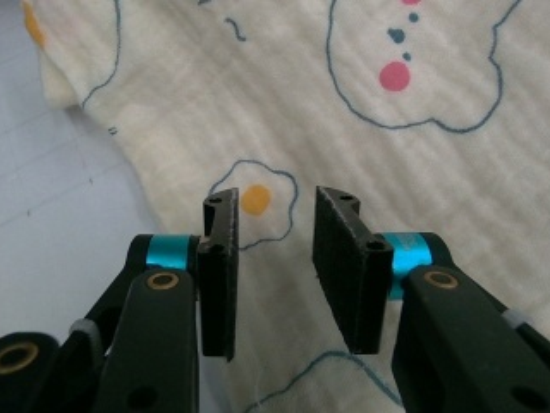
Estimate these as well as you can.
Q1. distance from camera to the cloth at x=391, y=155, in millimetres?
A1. 125 millimetres.

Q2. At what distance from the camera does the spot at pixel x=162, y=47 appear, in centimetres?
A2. 14.2 centimetres.

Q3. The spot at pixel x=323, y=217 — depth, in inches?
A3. 3.6 inches.

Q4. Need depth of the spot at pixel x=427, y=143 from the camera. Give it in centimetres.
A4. 12.7 centimetres.

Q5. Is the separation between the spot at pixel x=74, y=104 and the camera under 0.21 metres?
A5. Yes.

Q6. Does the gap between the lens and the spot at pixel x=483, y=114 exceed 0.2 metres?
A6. No.

